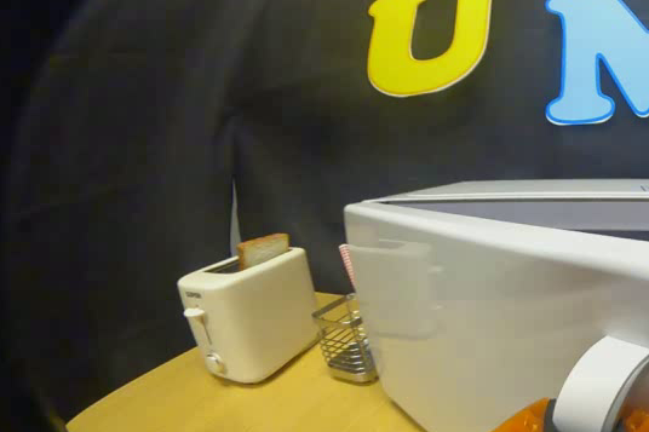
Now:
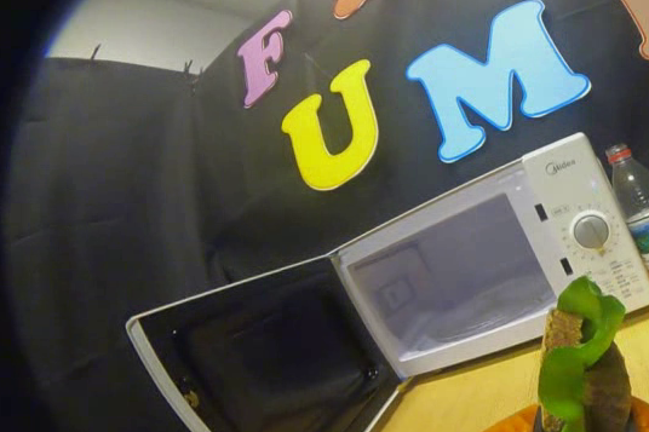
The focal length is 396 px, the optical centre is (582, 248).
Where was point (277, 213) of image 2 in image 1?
[321, 97]
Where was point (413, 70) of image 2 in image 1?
[556, 2]
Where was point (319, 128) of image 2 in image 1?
[412, 24]
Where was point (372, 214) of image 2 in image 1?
[430, 141]
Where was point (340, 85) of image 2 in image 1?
out of view
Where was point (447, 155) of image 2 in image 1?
[557, 114]
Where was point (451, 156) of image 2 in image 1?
[561, 118]
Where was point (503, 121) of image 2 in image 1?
[642, 106]
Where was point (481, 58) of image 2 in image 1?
[646, 23]
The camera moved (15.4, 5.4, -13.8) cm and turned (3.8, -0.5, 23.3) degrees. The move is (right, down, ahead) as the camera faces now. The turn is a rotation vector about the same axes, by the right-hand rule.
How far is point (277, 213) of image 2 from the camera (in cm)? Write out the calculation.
Match in image 1: (321, 97)
Lens distortion: too large to triangulate
Estimated depth ≈ 81.1 cm
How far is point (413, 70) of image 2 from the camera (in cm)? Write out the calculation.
Match in image 1: (556, 2)
Lens distortion: too large to triangulate
Estimated depth ≈ 73.6 cm
